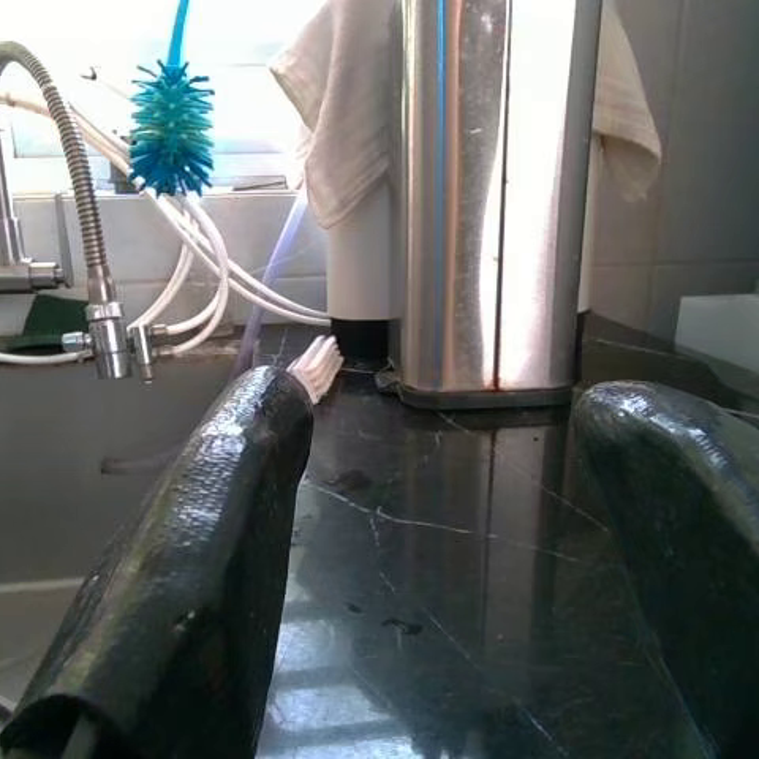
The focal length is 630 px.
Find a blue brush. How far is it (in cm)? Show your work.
Pixel: (173, 146)
Opposite edges: (171, 40), (171, 193)
Span in the image = 193 - 40 = 153 px
Actual span ~ 10.6 cm
Distance = focal length * actual span / span in the image = 630 * 10.6 / 153 = 43.6 cm
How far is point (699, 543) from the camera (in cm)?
6.8
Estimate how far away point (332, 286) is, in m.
0.47
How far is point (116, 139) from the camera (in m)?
0.45
